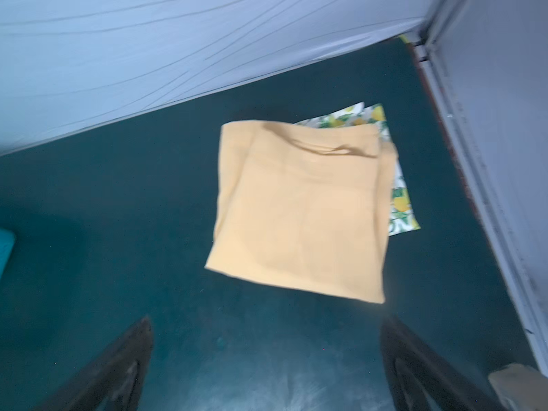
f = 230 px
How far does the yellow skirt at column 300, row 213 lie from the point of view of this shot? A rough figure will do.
~317 mm
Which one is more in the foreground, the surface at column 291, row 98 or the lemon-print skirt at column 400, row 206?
the lemon-print skirt at column 400, row 206
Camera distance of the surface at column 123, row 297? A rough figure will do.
~362 mm
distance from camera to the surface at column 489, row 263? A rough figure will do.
~315 mm
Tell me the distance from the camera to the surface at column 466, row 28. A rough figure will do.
~335 mm
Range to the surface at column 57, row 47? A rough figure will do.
~302 mm
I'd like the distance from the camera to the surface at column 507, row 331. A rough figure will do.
~300 mm
